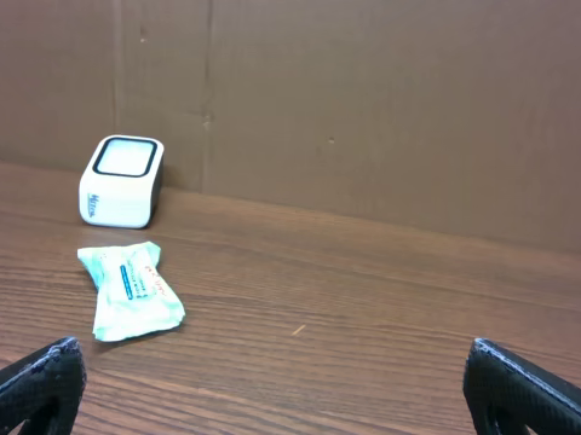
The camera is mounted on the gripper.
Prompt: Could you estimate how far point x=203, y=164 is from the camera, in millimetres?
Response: 628

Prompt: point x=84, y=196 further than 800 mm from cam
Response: No

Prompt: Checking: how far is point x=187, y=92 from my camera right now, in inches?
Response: 22.9

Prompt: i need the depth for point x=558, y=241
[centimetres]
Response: 63.8

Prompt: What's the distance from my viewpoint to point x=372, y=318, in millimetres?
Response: 412

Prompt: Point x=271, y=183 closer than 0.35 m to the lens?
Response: No

